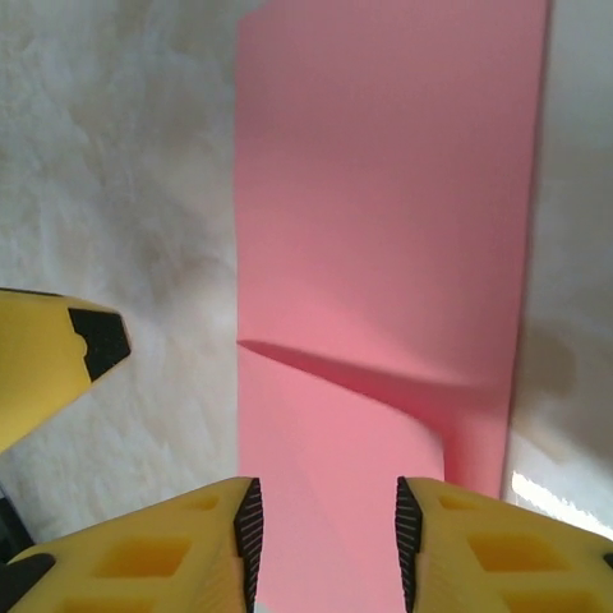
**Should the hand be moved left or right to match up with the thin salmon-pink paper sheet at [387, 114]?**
Right.

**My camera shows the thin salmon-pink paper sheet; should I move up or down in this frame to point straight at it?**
Up.

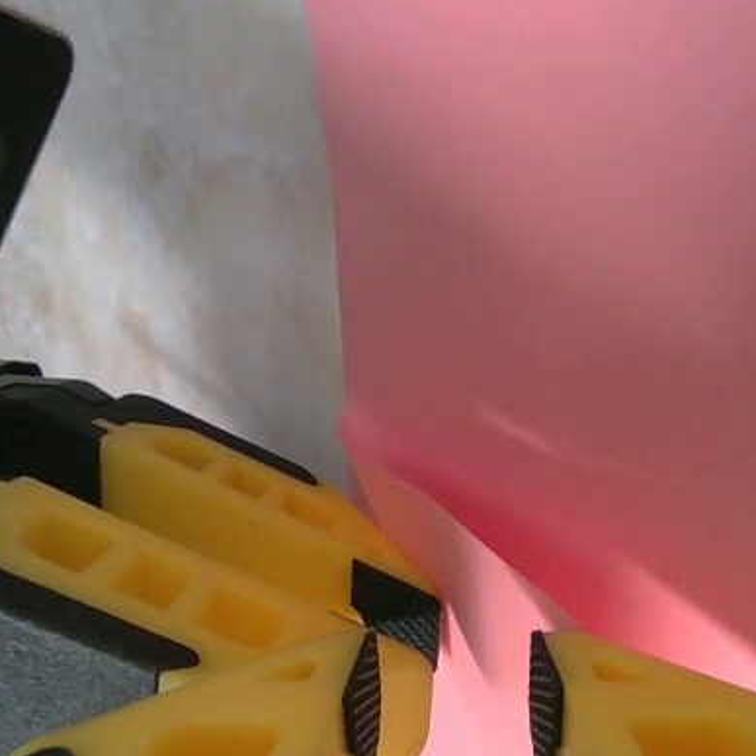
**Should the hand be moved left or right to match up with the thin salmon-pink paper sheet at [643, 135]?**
Right.

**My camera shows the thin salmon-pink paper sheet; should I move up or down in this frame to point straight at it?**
Up.

